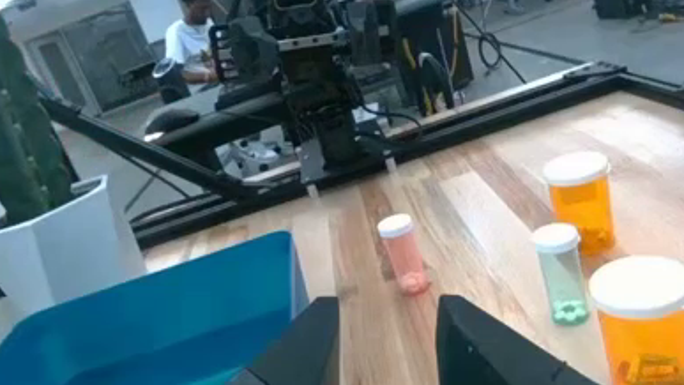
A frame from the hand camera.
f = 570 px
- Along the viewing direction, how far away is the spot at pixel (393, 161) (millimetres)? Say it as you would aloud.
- Seven hundred seventy-eight millimetres.
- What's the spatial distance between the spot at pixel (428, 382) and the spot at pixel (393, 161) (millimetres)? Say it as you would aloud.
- Four hundred forty-eight millimetres.
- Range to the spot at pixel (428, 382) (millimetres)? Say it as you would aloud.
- Three hundred sixty millimetres.
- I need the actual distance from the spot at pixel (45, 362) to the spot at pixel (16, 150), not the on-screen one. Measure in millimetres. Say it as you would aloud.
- One hundred ninety-three millimetres.
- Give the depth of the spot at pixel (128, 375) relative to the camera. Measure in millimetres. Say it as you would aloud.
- Four hundred eighty-nine millimetres.
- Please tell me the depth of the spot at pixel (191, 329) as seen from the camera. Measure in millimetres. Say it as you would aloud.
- Five hundred thirteen millimetres.
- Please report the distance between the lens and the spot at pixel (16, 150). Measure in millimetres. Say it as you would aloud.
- Five hundred eighteen millimetres.
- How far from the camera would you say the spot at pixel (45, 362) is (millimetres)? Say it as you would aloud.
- Four hundred ninety millimetres.
